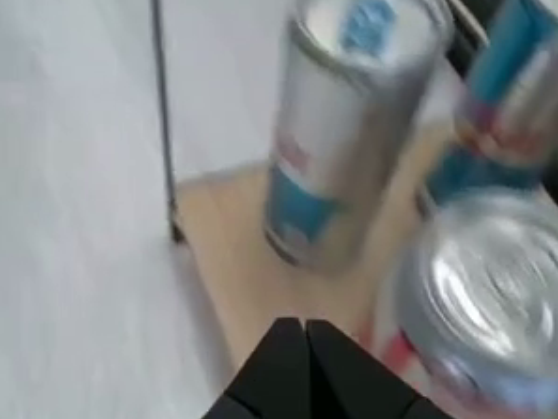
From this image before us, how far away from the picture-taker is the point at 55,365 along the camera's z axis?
0.302m

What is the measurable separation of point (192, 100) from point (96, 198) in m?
0.103

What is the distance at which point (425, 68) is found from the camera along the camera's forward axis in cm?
20.0

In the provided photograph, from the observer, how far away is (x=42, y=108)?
0.407m

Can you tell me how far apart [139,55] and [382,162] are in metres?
0.274

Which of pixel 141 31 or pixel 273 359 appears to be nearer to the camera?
pixel 273 359

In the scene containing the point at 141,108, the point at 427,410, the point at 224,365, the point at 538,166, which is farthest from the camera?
the point at 141,108

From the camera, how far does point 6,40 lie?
0.443 metres

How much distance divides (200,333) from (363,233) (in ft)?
0.349

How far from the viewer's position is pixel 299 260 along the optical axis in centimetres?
29.0

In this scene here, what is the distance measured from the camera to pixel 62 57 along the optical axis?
43.8 centimetres

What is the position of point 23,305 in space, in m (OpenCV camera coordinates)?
(-0.139, 0.052, 0.320)

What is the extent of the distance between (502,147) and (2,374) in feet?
0.852

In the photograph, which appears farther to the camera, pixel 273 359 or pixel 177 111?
pixel 177 111

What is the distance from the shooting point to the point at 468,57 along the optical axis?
18.49 inches

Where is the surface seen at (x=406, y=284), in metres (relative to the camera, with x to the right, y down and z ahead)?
(0.035, 0.021, 0.168)

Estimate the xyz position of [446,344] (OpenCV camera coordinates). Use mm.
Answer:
(42, 35, 156)

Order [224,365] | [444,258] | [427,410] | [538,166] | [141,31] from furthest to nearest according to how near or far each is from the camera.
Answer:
[141,31], [224,365], [538,166], [444,258], [427,410]

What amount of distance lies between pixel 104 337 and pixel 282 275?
102 mm

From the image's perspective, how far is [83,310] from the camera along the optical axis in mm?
322

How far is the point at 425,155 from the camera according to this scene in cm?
34.7

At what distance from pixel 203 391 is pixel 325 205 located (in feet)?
0.398

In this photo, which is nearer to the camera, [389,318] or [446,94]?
[389,318]
